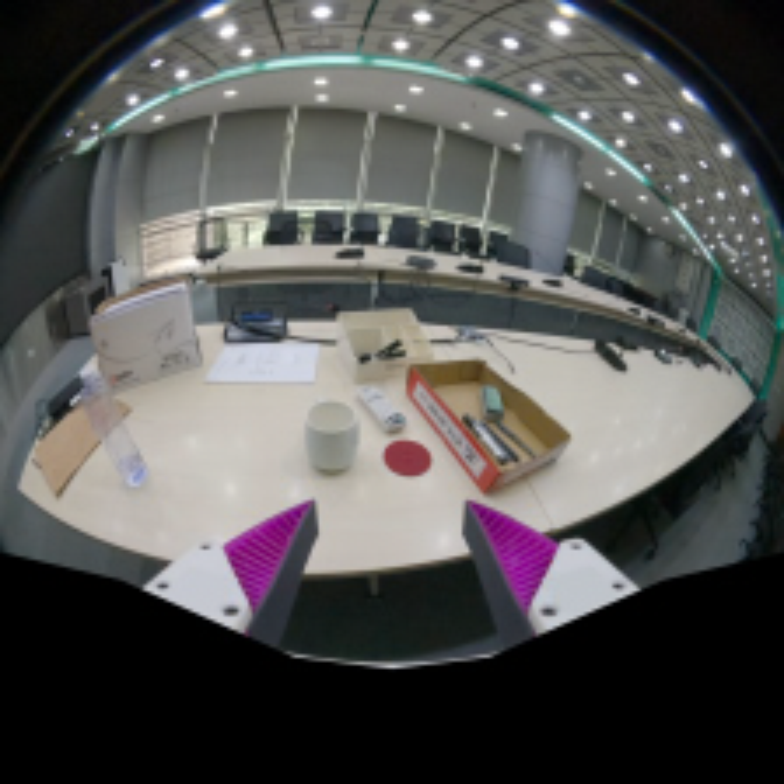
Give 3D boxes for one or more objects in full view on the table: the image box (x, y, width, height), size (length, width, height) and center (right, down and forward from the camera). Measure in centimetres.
- white ceramic cup: [304, 402, 56, 70]; [8.7, 8.6, 10.1]; [-9.9, 8.2, 50.8] cm

